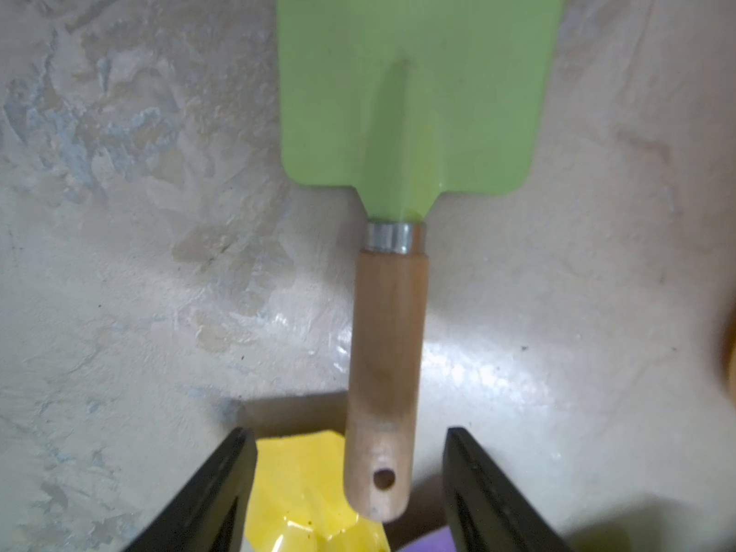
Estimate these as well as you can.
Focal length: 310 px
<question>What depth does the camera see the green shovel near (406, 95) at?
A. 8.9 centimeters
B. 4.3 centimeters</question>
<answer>A. 8.9 centimeters</answer>
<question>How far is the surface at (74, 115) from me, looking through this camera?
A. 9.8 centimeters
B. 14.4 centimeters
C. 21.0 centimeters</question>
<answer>A. 9.8 centimeters</answer>
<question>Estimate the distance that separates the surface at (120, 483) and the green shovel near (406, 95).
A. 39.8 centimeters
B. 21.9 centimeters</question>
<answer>B. 21.9 centimeters</answer>
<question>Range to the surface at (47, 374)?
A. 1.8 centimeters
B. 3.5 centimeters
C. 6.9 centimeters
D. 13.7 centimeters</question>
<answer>D. 13.7 centimeters</answer>
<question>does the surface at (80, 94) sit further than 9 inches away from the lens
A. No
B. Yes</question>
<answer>A. No</answer>
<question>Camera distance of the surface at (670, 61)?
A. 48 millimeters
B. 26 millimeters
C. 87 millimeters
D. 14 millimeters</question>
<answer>C. 87 millimeters</answer>
